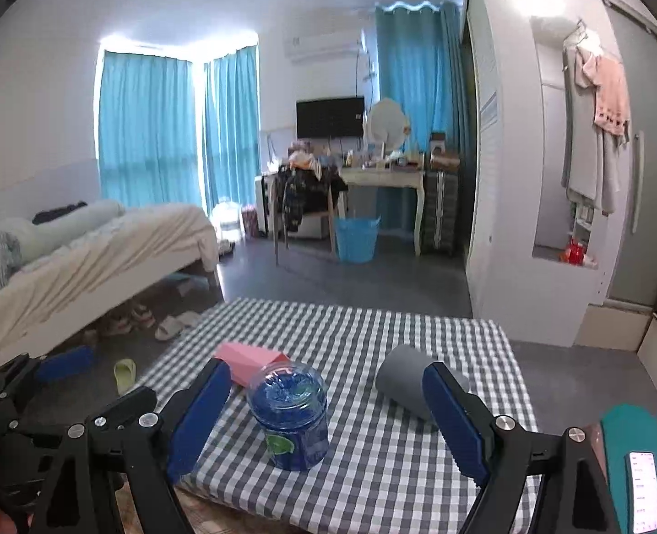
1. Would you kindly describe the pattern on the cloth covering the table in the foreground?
It has a black-and-white gingham check pattern.
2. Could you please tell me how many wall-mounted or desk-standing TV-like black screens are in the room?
There is one black screen, near the far wall above the desk.
3. quick q: pixel (556, 408) farther from cam than the checked tablecloth at (373, 474)? Return a boolean.
True
4. Please report how much more distance separates the camera from the grey cup-like cylinder at (408, 384) than from pixel (240, 483). I need it in cm. Round it. Write numbers in words.
Eight centimetres.
5. Estimate how far from the lens pixel (244, 245) is. I need it in cm. Round it. Write numbers in words.
Two hundred seventy-six centimetres.
6. Tell me the depth offset from pixel (225, 415) to pixel (228, 229). I need it in cm. Round it. Write numbers in words.
Two hundred sixty-six centimetres.
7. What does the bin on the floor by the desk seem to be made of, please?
It seems to be made of plastic.
